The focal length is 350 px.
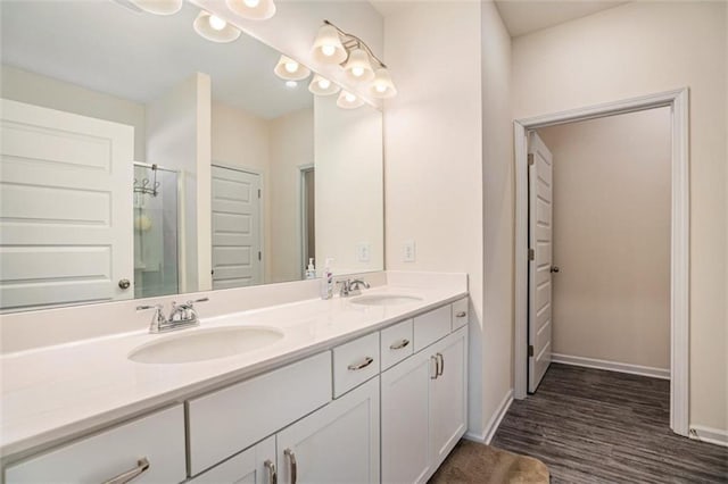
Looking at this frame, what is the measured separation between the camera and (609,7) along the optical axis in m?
2.25

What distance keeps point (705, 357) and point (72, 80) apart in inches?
122

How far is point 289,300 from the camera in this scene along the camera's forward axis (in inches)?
63.4

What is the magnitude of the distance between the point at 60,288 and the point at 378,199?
164 cm

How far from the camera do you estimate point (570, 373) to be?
3.01 metres

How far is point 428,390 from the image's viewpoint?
5.03 feet

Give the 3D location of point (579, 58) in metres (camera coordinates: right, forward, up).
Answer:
(1.44, 2.36, 1.22)

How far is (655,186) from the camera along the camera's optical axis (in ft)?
9.50

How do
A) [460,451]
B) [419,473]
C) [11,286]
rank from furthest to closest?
[460,451] > [419,473] > [11,286]

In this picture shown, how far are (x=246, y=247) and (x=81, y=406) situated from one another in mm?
956

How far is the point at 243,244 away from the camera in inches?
58.3

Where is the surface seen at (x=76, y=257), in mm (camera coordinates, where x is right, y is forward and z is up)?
(-800, 988, -43)

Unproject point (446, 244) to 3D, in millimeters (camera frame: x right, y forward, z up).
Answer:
(477, 2053, -16)

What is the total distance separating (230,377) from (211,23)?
128 centimetres

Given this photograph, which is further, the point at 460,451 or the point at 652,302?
the point at 652,302

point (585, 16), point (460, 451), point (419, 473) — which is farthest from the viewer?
point (585, 16)

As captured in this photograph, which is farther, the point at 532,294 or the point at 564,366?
the point at 564,366

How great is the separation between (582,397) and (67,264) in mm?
3042

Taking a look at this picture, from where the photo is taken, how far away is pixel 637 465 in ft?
5.81

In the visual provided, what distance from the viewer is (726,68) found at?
1.94m

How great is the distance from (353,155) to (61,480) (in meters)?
1.87

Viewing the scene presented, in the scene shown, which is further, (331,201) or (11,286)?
(331,201)

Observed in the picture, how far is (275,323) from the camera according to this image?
1.19 m
